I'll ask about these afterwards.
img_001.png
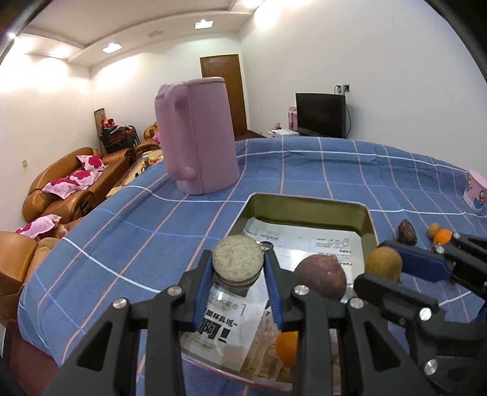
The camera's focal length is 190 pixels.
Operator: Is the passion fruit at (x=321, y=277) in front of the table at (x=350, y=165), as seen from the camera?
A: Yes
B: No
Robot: A
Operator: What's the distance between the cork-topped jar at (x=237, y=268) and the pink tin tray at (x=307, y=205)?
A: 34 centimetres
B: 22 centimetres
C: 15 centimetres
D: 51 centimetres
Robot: C
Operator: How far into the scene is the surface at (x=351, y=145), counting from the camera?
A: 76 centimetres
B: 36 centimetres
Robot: B
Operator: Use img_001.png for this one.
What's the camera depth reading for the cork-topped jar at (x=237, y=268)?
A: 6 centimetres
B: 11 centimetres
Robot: B
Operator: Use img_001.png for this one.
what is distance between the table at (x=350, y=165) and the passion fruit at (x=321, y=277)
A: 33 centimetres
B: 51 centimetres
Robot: A
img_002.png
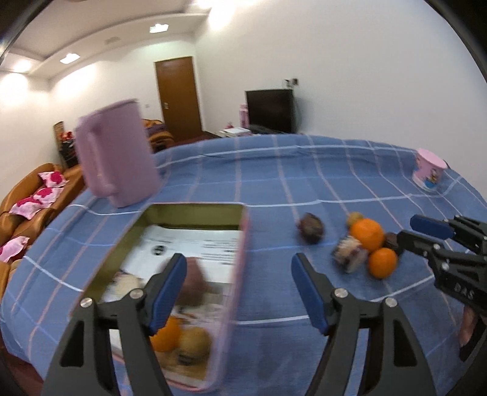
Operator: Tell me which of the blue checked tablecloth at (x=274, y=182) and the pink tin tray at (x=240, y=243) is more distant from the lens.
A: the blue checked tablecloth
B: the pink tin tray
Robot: A
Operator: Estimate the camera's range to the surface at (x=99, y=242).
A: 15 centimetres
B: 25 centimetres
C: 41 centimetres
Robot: B
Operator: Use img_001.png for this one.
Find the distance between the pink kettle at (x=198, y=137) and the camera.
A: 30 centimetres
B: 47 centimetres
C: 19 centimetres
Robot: A
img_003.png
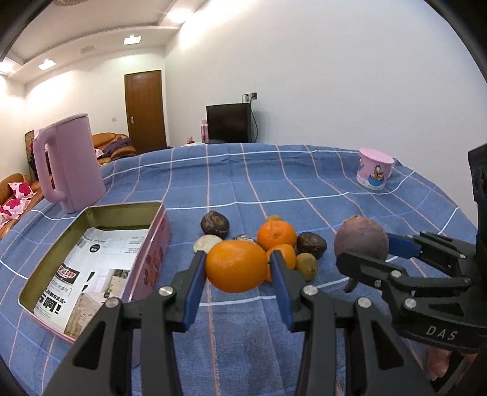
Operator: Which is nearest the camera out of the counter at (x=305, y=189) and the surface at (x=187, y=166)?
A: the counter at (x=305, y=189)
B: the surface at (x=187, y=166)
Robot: A
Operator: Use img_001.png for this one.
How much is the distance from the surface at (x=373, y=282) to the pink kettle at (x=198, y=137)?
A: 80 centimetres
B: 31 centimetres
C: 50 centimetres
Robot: B
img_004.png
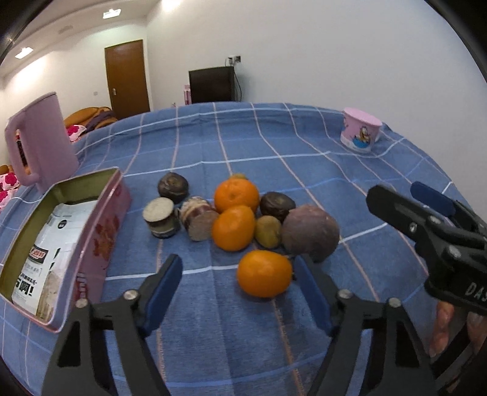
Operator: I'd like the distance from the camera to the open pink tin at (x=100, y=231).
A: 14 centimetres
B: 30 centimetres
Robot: A
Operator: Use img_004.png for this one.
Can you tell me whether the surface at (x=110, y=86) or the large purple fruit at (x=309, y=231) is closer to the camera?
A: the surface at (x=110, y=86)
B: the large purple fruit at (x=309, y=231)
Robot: B
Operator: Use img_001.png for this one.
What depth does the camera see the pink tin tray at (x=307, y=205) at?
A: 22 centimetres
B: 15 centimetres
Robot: A
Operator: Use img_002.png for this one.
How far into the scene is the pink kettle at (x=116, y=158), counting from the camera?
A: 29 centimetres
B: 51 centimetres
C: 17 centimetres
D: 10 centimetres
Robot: A
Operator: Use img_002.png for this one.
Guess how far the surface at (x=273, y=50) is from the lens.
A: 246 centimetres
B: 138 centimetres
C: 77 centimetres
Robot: B
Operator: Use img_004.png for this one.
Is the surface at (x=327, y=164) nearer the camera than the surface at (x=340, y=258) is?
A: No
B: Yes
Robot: A
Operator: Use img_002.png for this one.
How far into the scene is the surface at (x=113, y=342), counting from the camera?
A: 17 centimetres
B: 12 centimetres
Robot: B
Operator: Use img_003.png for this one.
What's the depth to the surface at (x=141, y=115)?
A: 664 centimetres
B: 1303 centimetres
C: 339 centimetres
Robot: C
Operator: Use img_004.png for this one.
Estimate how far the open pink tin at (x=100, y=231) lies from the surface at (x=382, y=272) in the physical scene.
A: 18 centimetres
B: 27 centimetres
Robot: B
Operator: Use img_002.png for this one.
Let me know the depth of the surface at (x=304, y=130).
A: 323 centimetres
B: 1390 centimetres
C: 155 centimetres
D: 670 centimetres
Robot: C
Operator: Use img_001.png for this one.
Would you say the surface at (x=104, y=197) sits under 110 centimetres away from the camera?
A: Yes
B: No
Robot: B
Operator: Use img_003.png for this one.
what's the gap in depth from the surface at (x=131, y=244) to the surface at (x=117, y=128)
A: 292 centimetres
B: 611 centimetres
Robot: A
